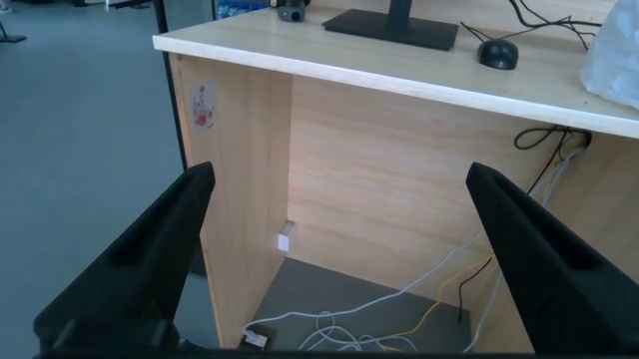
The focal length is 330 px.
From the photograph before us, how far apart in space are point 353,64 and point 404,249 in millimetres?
818

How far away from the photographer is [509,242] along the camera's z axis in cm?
10.3

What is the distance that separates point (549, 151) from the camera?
0.802 metres

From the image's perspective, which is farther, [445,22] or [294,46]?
[445,22]

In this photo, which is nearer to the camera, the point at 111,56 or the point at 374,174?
the point at 374,174

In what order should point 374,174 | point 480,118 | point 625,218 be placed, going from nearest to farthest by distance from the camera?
1. point 625,218
2. point 480,118
3. point 374,174

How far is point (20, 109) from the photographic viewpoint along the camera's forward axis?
2184 mm

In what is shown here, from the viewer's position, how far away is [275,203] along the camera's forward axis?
0.984 m

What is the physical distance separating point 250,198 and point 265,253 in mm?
279

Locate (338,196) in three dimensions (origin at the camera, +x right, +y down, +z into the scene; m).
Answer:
(0.073, 0.041, 1.039)

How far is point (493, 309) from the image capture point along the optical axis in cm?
97.8

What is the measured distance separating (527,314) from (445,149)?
2.748 ft

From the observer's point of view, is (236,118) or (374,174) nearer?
(236,118)

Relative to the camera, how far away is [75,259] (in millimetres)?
1325

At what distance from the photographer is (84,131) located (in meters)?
1.993

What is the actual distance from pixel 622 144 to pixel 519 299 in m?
0.768

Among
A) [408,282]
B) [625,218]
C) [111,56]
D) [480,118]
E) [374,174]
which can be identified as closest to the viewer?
[625,218]

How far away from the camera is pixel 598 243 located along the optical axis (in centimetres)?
63.4

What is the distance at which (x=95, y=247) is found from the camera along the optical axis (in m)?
1.373

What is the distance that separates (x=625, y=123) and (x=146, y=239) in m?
0.433

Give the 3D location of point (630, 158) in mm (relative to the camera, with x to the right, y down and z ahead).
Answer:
(589, -49, 603)

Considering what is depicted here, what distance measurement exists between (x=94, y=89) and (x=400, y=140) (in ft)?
7.885

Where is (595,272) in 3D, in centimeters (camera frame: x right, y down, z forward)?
(6.9, 2.2, 7.9)
